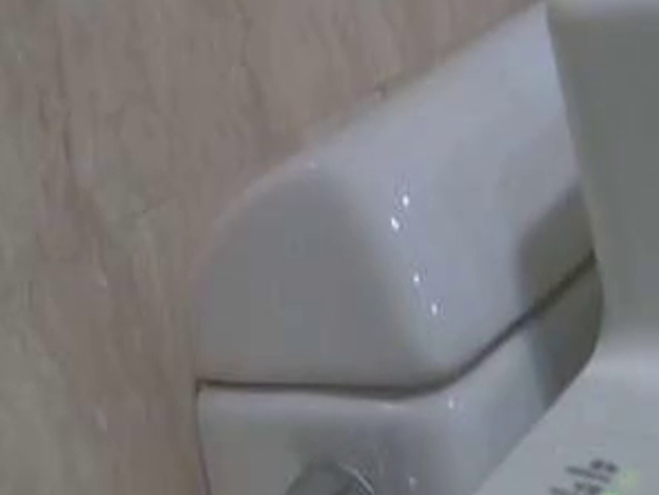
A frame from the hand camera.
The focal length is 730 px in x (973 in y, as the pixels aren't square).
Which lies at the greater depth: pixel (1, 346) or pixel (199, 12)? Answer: Pixel (199, 12).
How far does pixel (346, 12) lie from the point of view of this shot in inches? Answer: 19.8 inches.
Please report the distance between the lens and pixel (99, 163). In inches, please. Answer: 14.3 inches.
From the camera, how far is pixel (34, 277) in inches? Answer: 13.1 inches.
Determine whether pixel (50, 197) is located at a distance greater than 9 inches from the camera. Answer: Yes.
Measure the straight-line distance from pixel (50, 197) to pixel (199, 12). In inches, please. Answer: 5.0 inches.
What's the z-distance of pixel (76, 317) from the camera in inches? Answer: 13.8 inches.
